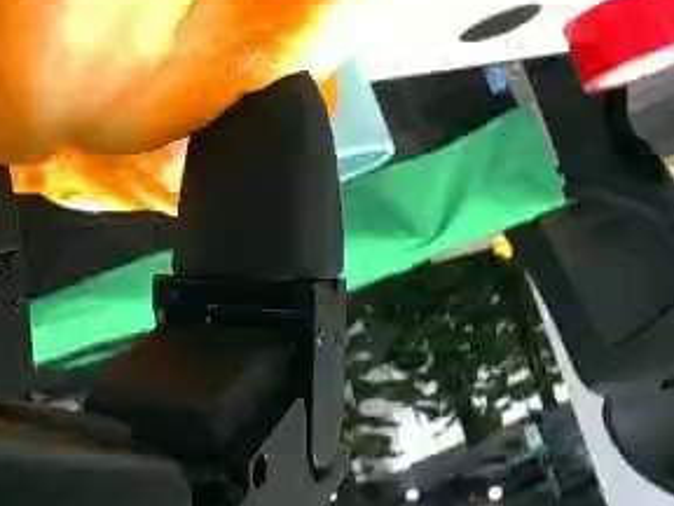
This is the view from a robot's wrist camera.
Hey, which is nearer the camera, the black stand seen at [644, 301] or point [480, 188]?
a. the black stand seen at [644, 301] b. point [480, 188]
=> b
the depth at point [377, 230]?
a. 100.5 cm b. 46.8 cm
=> a
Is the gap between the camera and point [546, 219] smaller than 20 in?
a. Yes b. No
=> b
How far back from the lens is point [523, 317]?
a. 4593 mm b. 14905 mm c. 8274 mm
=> a
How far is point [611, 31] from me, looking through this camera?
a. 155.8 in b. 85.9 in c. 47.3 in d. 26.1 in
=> d
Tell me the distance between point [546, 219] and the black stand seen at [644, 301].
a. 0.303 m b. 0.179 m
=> b
